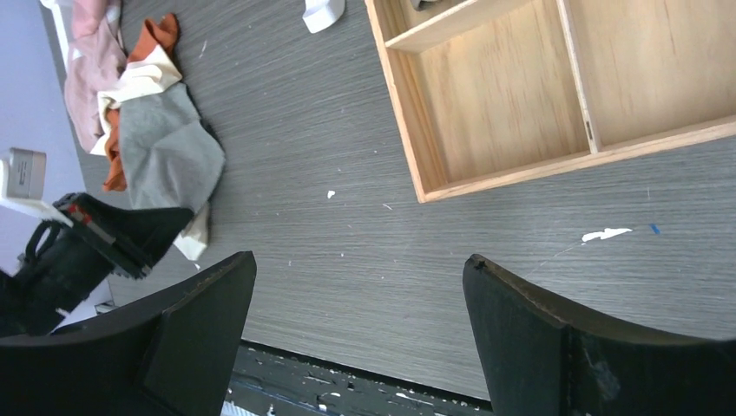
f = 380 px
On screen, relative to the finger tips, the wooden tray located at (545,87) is higher.
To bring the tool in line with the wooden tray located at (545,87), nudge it right.
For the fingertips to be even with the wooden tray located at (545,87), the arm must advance 14.3 centimetres.
